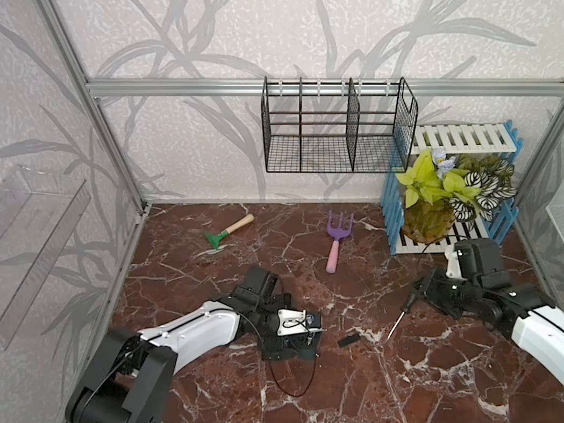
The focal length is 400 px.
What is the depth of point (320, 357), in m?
0.915
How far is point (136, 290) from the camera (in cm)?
103.4
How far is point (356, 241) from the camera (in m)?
1.138
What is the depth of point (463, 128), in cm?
102.1
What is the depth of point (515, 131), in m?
0.988
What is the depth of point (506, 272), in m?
0.631
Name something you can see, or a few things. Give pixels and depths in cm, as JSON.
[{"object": "glass vase with plants", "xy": [442, 192], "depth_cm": 92.2}, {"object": "green rake wooden handle", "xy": [214, 239], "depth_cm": 113.3}, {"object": "purple pink garden fork", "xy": [338, 232], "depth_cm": 115.5}]
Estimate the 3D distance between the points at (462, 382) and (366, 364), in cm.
21.4
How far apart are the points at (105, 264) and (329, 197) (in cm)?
68.1
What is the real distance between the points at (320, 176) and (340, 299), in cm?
39.3
